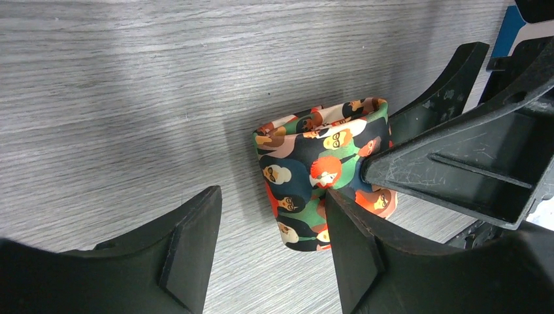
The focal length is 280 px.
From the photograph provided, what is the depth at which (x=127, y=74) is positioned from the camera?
126 millimetres

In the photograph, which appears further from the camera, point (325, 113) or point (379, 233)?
point (325, 113)

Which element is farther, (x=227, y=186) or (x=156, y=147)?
(x=227, y=186)

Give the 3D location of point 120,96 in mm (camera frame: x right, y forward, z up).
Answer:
(-71, 127, 28)

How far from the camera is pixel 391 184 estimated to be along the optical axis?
0.155 metres

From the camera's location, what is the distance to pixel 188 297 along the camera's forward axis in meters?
0.094

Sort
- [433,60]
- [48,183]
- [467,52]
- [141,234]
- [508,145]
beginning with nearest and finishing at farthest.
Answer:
[141,234] → [48,183] → [508,145] → [467,52] → [433,60]

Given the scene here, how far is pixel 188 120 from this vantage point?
0.480 feet

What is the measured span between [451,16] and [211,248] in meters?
0.264

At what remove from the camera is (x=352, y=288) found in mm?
97

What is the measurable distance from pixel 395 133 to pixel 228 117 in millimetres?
122

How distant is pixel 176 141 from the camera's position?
146 mm

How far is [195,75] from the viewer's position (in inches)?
5.56

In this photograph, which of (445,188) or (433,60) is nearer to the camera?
(445,188)

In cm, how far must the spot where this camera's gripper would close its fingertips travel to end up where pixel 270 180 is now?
0.7

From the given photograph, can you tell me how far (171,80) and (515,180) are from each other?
0.178 meters

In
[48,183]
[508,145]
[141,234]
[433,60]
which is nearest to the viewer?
[141,234]

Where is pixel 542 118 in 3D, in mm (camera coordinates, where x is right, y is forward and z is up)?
(130, 136, 19)

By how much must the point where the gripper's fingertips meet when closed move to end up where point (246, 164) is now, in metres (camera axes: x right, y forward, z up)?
(-0.015, 0.023, 0.014)

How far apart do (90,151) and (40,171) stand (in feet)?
0.066

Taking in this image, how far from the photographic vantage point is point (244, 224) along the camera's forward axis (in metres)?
0.184

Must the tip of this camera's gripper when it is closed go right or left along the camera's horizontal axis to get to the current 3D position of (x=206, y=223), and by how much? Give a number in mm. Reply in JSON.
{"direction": "left", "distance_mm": 26}

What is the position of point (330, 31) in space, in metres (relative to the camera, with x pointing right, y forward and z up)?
(0.033, 0.177, 0.079)

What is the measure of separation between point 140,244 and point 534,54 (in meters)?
0.215

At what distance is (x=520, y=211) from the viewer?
0.464 ft

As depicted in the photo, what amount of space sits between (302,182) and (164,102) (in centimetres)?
7.9

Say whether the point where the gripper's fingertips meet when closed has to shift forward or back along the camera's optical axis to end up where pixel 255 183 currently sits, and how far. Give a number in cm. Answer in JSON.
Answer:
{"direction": "forward", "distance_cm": 3.1}
